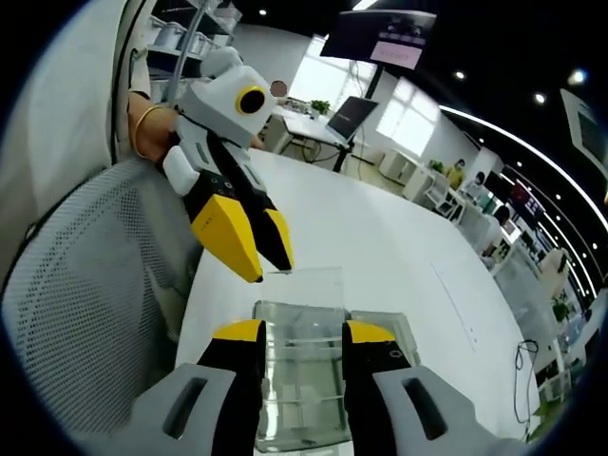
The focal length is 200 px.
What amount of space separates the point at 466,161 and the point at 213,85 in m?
6.858

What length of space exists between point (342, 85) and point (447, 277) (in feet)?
15.403

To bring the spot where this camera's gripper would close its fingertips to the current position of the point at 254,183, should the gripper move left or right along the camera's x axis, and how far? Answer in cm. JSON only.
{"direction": "left", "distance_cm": 4.4}

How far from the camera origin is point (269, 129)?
8.553 ft

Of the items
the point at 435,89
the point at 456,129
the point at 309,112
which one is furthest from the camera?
the point at 456,129

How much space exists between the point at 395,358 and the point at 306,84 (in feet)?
15.959

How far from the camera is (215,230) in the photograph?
9.6 cm

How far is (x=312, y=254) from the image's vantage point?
36.3 cm

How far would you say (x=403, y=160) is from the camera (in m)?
4.071

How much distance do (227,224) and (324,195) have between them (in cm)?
50.3

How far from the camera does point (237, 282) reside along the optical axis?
26.3cm

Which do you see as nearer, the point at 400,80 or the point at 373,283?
the point at 373,283

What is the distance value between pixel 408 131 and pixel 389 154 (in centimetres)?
96.6

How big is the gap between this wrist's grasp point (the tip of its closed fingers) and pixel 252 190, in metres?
0.104

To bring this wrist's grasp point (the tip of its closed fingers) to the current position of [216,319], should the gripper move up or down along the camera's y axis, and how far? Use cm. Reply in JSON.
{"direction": "down", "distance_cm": 4.4}

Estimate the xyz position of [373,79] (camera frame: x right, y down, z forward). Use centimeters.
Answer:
(33.6, -74.5, 72.5)

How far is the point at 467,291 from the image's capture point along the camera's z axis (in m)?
0.470

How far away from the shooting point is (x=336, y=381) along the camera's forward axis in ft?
0.637

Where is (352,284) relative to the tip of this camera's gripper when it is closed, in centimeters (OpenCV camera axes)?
(8.0, 3.0, 21.3)

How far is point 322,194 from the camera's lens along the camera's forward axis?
1.890 ft

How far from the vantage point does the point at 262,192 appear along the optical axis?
154mm

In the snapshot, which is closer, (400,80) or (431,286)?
(431,286)

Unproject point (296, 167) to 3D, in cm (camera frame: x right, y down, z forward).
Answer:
(-2.8, -22.6, 67.6)

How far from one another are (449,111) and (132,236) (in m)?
6.203

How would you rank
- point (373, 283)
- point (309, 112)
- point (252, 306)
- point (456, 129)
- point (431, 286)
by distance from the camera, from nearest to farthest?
1. point (252, 306)
2. point (373, 283)
3. point (431, 286)
4. point (309, 112)
5. point (456, 129)

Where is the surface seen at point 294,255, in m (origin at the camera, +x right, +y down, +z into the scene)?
(-0.017, 0.039, 0.346)

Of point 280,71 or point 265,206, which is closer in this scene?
point 265,206
